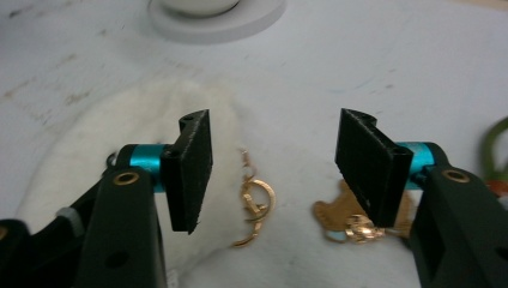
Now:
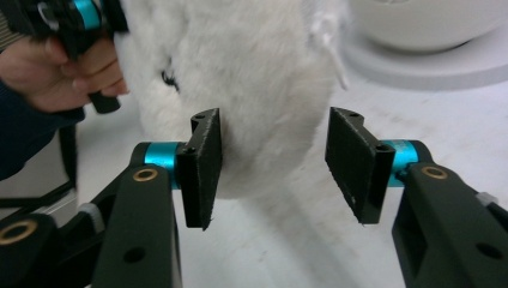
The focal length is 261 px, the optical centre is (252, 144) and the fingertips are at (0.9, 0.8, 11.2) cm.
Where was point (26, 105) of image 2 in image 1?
out of view
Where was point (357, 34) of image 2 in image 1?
[158, 3]
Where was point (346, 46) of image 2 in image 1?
[152, 12]
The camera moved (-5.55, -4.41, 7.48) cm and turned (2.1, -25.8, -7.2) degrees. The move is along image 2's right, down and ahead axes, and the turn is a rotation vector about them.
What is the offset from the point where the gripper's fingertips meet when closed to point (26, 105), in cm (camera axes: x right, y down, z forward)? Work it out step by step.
Match in image 1: out of view, so can't triangulate
Depth by eye ≈ 24.3 cm
Right of the camera ≈ -21.3 cm
Down from the camera ≈ -3.7 cm
Offset = (right, down, depth) - fingertips = (-21.3, -3.7, 24.3) - (0.9, 0.8, 11.2) = (-22.2, -4.5, 13.1) cm
Between the fingers? no
